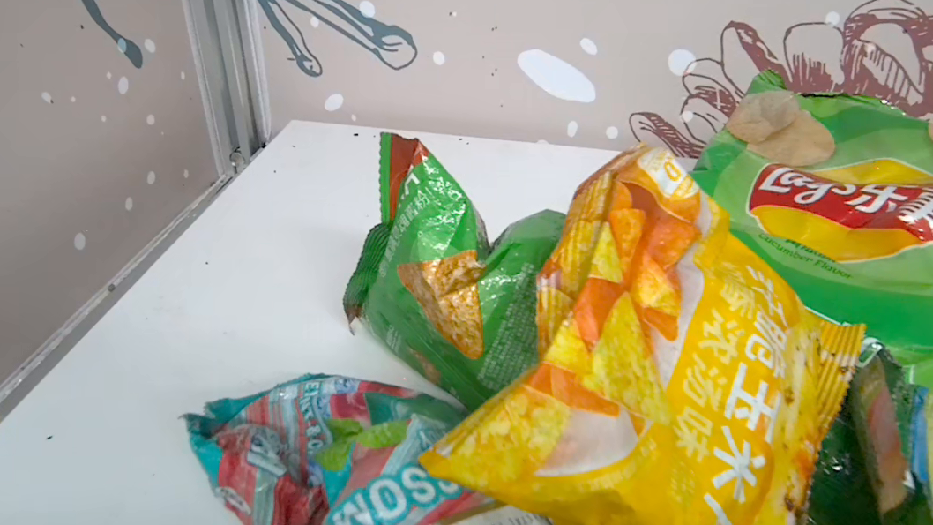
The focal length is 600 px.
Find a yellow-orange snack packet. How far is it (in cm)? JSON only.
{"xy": [664, 422], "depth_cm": 15.6}
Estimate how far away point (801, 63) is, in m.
0.423
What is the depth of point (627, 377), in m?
0.152
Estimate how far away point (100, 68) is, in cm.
39.7
